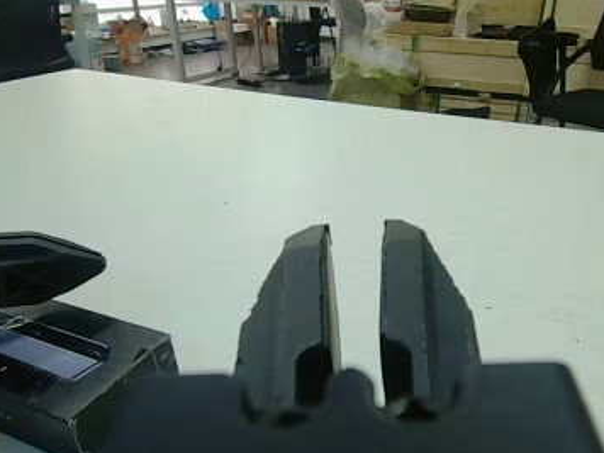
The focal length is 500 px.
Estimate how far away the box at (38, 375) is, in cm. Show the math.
Actual span ≈ 6.0 cm
Edge pixels: (13, 434), (69, 305)
Apparent span = √((69 - 13)² + (434 - 305)²) = 141 px
Distance = focal length × actual span / apparent span = 500 × 6.0 / 141 = 21.3 cm
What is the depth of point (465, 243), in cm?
35.5
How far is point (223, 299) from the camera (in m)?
0.291
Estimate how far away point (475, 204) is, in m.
0.417
